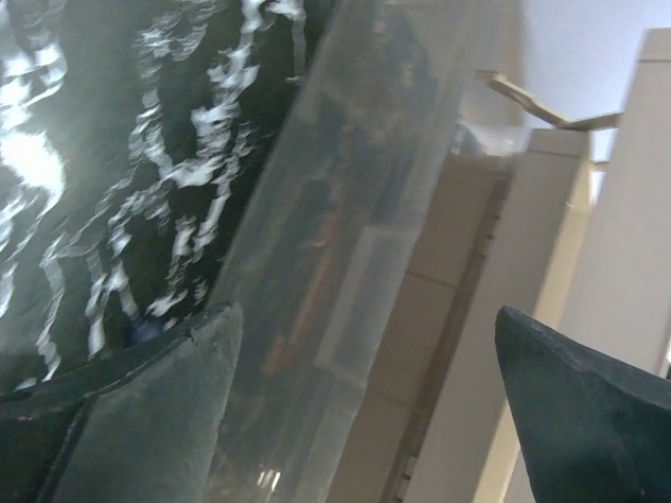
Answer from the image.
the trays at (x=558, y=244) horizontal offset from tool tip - 13.9 cm to the right
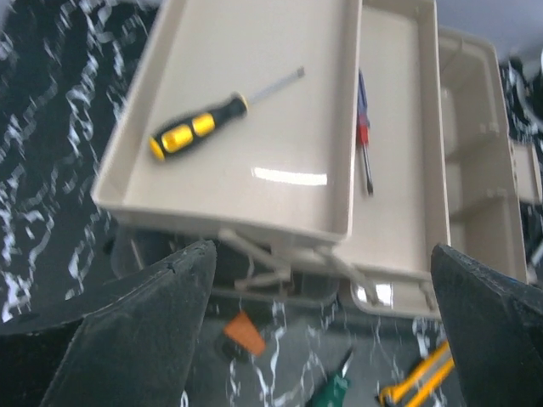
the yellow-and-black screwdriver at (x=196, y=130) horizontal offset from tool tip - 9.9 cm to the left
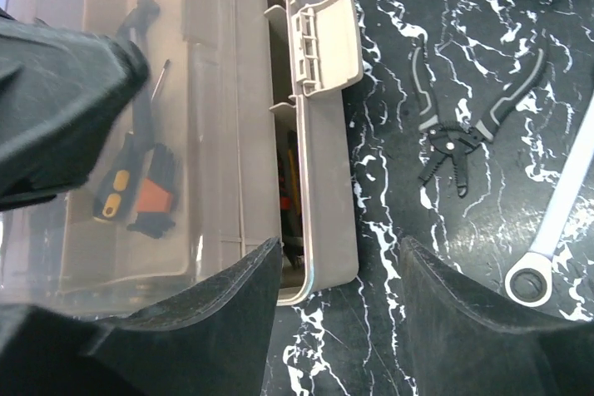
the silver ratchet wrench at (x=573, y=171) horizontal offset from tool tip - 19.6 cm to the right
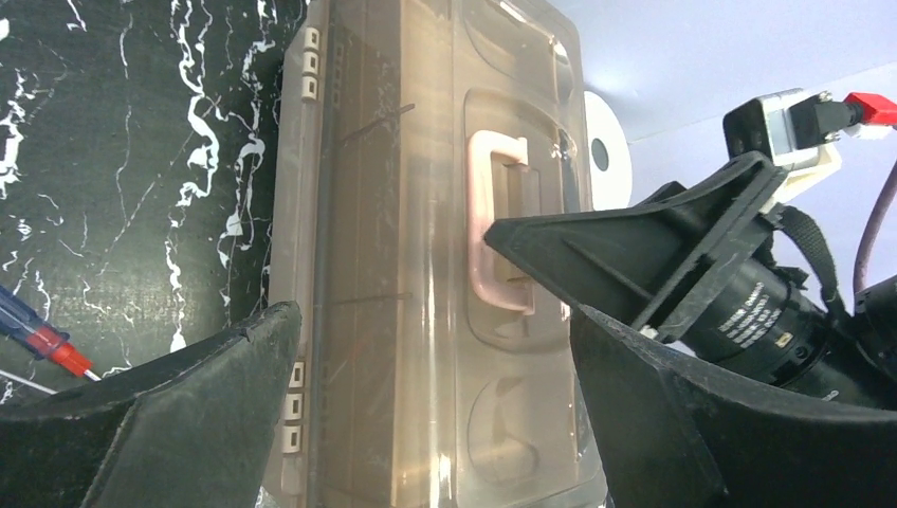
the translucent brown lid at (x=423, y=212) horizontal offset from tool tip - 0.7 cm to the left
